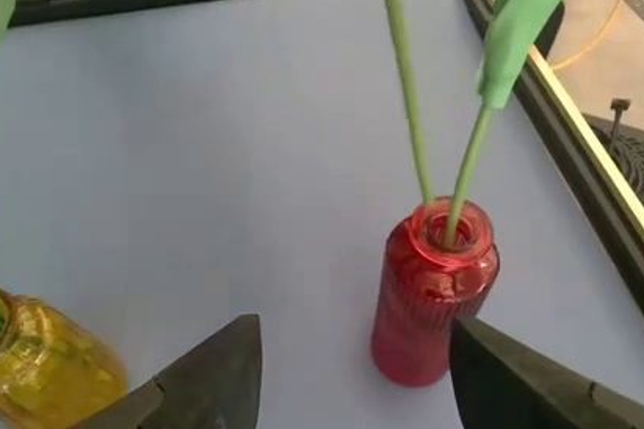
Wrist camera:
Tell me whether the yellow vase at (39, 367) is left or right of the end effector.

left

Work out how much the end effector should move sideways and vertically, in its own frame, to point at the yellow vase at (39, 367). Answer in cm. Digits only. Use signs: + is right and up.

-13.5, -7.5

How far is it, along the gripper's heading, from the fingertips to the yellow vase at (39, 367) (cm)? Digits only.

10.4

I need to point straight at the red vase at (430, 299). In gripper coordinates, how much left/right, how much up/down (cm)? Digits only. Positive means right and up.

4.3, -4.2

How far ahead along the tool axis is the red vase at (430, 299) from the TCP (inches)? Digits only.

4.3

